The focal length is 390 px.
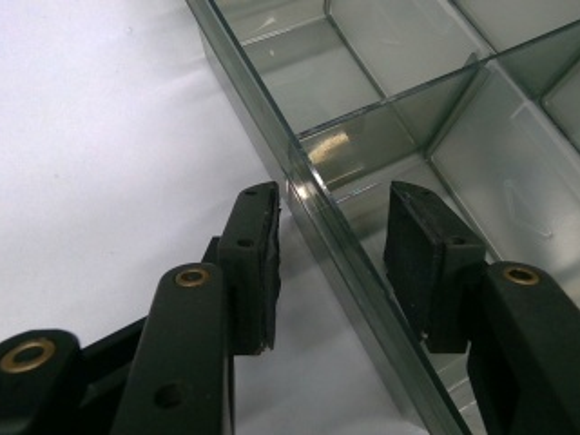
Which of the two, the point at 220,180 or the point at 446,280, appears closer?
the point at 446,280

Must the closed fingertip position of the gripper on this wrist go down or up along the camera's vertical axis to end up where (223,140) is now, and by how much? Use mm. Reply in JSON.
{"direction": "up", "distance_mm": 26}

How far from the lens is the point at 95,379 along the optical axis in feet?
0.181

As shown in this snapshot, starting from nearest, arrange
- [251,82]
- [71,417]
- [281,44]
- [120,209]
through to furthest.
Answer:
1. [71,417]
2. [251,82]
3. [120,209]
4. [281,44]

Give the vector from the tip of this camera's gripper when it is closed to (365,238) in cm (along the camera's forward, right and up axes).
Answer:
(0.1, 0.6, -0.4)

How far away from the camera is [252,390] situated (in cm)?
9.7

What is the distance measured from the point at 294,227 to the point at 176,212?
34 millimetres

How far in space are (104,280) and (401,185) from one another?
0.262 feet

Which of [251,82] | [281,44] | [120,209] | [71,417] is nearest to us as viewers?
[71,417]

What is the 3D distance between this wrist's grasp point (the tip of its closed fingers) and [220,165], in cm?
4.1

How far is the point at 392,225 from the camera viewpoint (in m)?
0.086

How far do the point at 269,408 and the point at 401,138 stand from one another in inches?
2.98

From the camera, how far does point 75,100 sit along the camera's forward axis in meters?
0.127

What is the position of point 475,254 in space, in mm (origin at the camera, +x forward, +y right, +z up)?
(62, 30, -6)

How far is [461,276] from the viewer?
63 millimetres

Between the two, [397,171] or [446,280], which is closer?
[446,280]

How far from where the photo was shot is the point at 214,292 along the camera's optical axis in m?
0.055

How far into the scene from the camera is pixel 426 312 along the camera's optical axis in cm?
6.8

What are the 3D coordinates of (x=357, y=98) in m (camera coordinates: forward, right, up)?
(0.130, 0.023, 0.039)

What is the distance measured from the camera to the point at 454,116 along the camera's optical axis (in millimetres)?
100

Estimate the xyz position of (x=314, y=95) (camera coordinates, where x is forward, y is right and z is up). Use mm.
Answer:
(129, 8, 40)

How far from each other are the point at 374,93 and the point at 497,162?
2.01 inches

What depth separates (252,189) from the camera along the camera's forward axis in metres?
0.088

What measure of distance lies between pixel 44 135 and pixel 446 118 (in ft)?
0.385

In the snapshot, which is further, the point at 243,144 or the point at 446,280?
the point at 243,144

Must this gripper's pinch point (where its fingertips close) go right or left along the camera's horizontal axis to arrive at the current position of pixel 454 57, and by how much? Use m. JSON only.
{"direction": "right", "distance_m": 0.024}

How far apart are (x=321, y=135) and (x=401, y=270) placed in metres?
0.033
